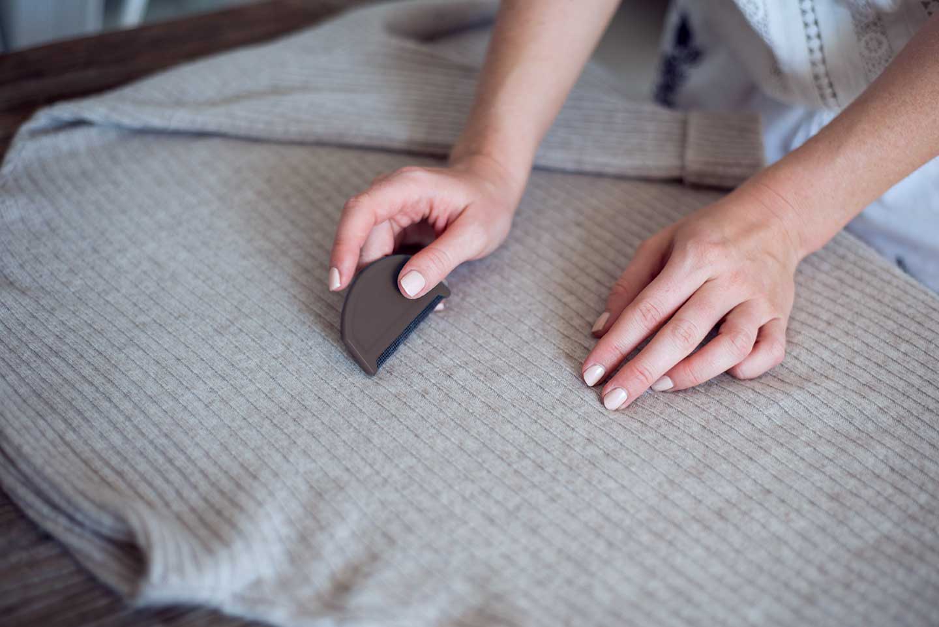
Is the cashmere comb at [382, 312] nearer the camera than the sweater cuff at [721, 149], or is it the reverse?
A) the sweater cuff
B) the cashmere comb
B
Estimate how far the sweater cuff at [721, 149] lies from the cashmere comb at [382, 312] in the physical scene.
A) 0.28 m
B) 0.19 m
A
